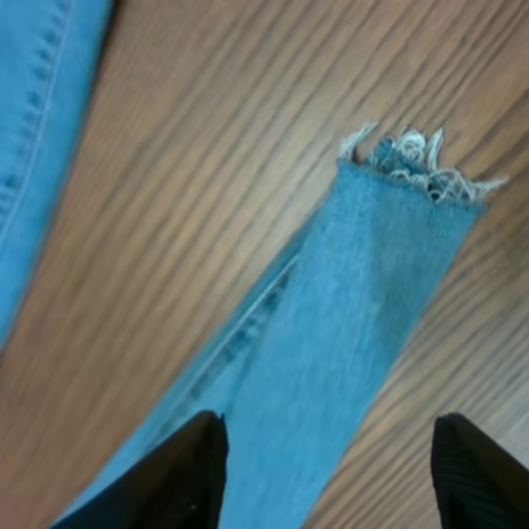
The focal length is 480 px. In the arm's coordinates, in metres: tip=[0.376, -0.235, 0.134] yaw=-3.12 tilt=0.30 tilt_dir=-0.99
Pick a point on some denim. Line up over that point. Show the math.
Denim: pixel (288, 372)
Spot straight below the gripper: (375, 285)
Offset right in the image ≈ -0.043 m
Offset up in the image ≈ -0.048 m
Image right, in the arm's axes = (cos(yaw), sin(yaw)) = (cos(-3.12), sin(-3.12)) = (-1.000, -0.022)
Image up, in the arm's axes = (-sin(yaw), cos(yaw)) = (0.022, -1.000)
Move = offset right × image right + offset up × image up = -0.043 × (-1.000, -0.022) + (-0.048) × (0.022, -1.000) = (0.042, 0.049) m
Goal = tip + move = (0.376, -0.235) + (0.042, 0.049) = (0.418, -0.186) m
Distance to move = √(0.042² + 0.049²) = 0.065 m
Already lined up (within 0.02 m)? 0.065 ≥ 0.02, so no
